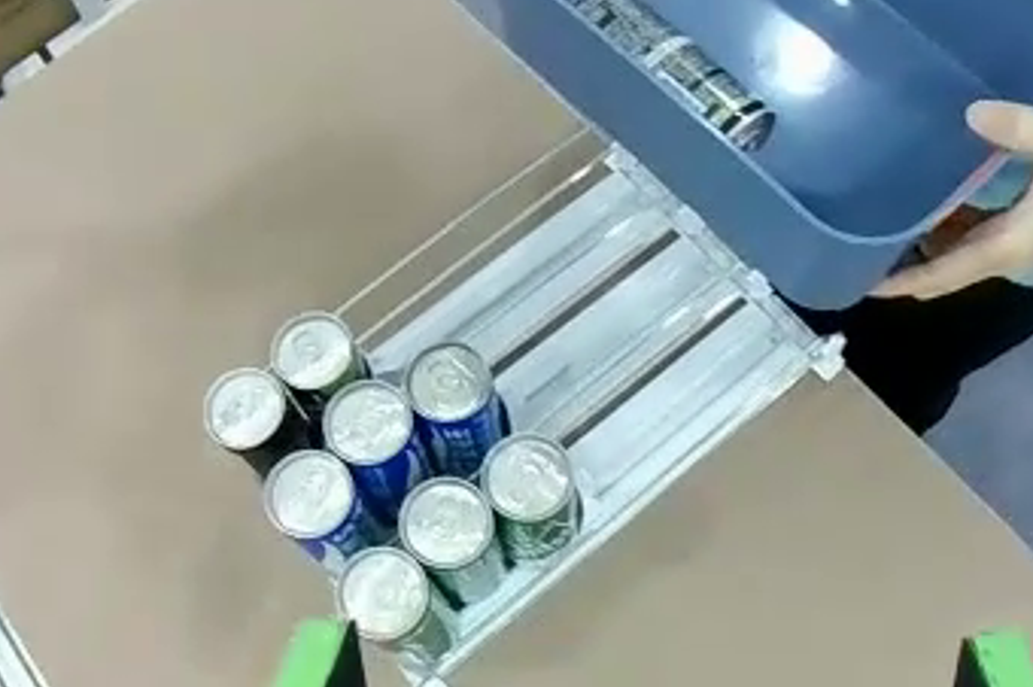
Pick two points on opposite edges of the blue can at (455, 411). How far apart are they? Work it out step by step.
True span ≈ 4.8 cm
Edge pixels: (420, 426), (495, 395)
Span in the image = √((495 − 420)² + (426 − 395)²) = 81 px
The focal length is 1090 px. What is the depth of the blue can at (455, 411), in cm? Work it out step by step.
Depth = focal length × true span ÷ span in the image = 1090 × 4.8 ÷ 81 = 64.6 cm
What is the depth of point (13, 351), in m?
0.778
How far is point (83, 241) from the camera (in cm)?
81.8
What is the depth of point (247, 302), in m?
0.800
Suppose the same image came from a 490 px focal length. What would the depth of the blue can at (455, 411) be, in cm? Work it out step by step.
Depth = focal length × true span ÷ span in the image = 490 × 4.8 ÷ 81 = 29.0 cm
